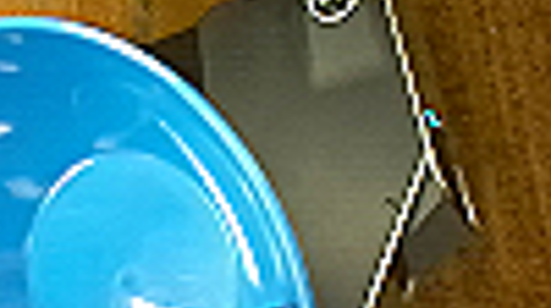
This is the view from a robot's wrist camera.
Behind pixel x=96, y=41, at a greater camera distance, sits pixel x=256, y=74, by 41.8 centimetres.
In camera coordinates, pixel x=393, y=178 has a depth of 47.7 centimetres.
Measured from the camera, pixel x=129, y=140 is 17.6 centimetres away.
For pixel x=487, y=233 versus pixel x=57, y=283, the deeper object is pixel x=487, y=233.
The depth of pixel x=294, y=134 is 52.6 centimetres.
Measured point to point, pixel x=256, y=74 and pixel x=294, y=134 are 8.8 centimetres apart.
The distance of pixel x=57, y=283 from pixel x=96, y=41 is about 10.0 centimetres.
